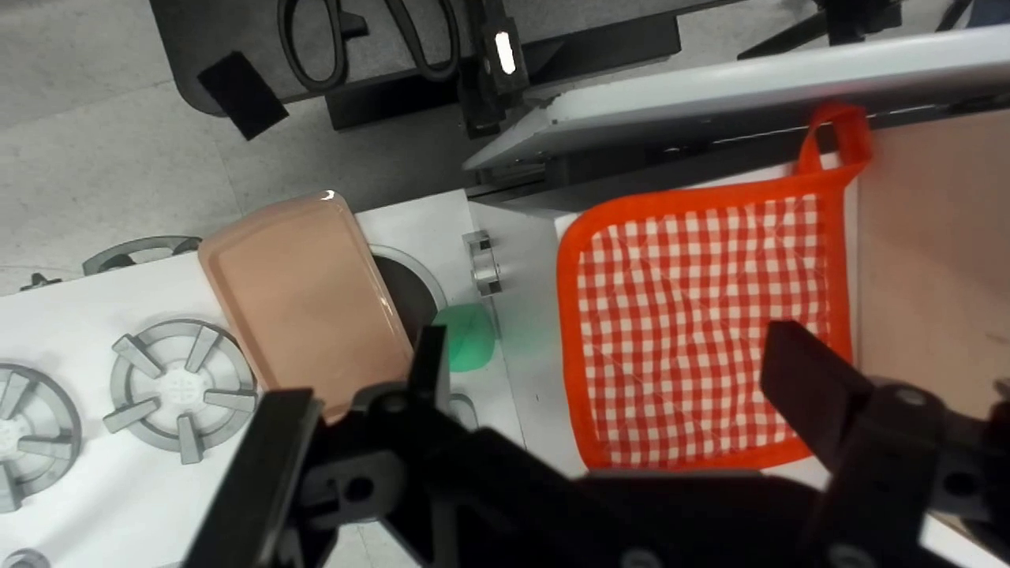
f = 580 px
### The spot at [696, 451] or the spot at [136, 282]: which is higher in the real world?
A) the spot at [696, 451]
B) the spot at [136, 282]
A) the spot at [696, 451]

